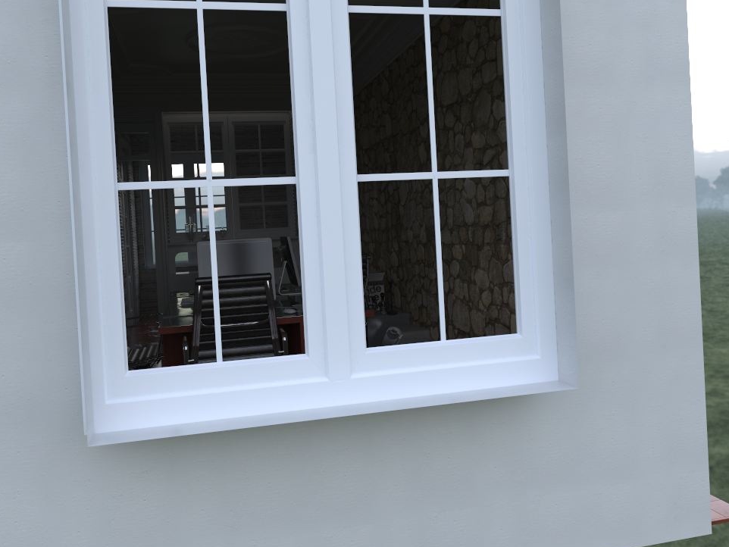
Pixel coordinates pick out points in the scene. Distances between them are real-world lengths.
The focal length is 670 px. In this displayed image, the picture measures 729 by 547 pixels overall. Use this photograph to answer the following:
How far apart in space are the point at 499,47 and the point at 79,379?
3090mm

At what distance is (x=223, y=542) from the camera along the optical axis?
2.21 m

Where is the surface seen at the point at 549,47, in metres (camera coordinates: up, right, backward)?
(0.75, 0.62, -2.21)

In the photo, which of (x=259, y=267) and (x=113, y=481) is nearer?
(x=113, y=481)

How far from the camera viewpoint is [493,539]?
2448mm

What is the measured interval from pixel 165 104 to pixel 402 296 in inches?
135

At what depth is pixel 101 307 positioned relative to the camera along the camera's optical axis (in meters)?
1.96

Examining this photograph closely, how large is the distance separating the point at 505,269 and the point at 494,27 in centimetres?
150

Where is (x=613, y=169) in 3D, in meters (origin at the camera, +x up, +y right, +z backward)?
(0.39, 0.93, -2.50)

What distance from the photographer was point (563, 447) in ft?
8.20

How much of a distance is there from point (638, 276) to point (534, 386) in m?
0.65

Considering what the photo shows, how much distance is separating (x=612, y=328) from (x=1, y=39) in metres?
2.28

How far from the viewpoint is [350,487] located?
7.58 ft

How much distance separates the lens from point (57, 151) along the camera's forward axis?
2.03 m

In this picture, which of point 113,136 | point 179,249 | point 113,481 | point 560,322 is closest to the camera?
point 113,136

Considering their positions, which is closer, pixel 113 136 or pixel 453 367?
pixel 113 136

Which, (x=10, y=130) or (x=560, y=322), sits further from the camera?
(x=560, y=322)

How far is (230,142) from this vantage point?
7821 millimetres

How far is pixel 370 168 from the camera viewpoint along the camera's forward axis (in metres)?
7.16

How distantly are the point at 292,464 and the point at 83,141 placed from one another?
1.21 m

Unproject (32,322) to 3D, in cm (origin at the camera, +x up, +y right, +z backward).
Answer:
(-15, -101, -204)

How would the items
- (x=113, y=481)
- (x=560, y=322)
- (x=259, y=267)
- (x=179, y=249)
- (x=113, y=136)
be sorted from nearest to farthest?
1. (x=113, y=136)
2. (x=113, y=481)
3. (x=560, y=322)
4. (x=259, y=267)
5. (x=179, y=249)

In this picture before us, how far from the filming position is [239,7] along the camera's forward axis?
204 cm
